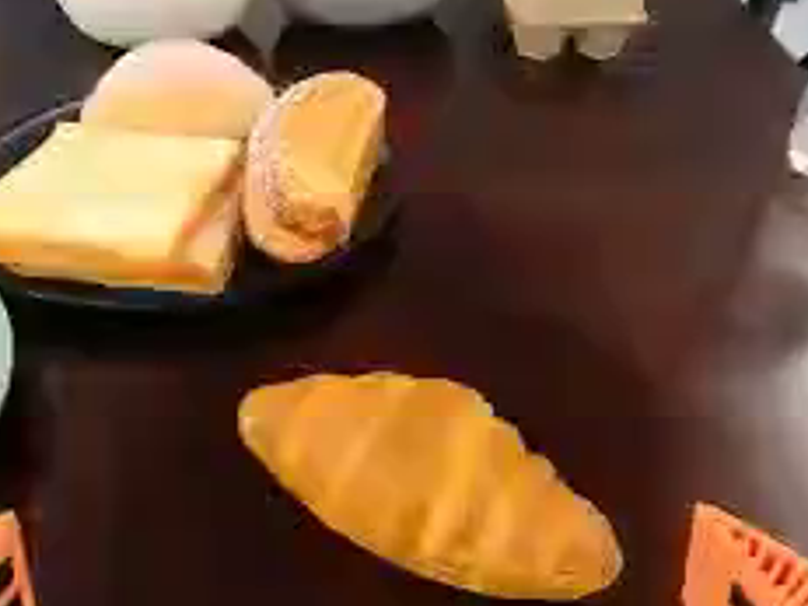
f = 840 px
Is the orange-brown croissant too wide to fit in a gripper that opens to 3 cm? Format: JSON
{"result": true}
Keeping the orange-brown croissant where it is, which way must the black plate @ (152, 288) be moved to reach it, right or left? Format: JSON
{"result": "right"}
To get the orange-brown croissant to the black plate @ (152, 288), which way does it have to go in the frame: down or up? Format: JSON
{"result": "up"}
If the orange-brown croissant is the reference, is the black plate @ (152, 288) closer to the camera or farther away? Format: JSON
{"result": "farther"}
